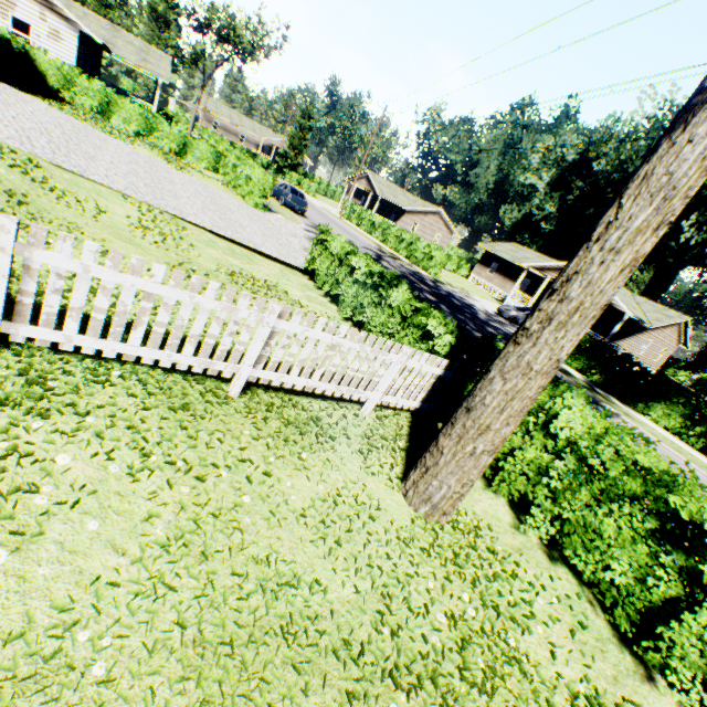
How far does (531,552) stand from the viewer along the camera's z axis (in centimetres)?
521

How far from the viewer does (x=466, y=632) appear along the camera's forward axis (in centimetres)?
359

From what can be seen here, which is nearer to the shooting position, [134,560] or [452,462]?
[134,560]

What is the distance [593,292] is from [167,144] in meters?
30.8

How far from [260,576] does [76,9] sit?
47.6 m

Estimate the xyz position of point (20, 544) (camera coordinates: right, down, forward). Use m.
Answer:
(-2.21, 1.26, 2.35)

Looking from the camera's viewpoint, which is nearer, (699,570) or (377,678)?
(377,678)

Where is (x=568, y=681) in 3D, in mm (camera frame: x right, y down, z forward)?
(2208, 3366, 3633)

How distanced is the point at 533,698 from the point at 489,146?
9476 cm

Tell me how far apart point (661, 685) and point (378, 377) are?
194 inches

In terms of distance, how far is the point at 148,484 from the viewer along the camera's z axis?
3.20 metres

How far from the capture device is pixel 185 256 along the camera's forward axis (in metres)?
8.52

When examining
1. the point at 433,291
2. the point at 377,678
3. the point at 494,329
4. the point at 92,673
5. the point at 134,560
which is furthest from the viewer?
the point at 433,291

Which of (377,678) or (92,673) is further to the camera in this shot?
(377,678)

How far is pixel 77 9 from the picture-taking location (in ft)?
99.9

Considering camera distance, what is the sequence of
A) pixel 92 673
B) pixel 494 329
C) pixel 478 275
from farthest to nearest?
1. pixel 478 275
2. pixel 494 329
3. pixel 92 673

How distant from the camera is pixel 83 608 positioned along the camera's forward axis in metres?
2.25

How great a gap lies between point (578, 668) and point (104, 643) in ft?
15.3

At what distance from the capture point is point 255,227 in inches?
625

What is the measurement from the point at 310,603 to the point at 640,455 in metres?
4.34

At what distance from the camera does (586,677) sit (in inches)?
150

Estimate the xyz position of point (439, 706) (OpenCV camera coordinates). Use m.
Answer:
(0.70, 2.91, 2.91)

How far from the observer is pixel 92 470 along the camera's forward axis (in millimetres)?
3008
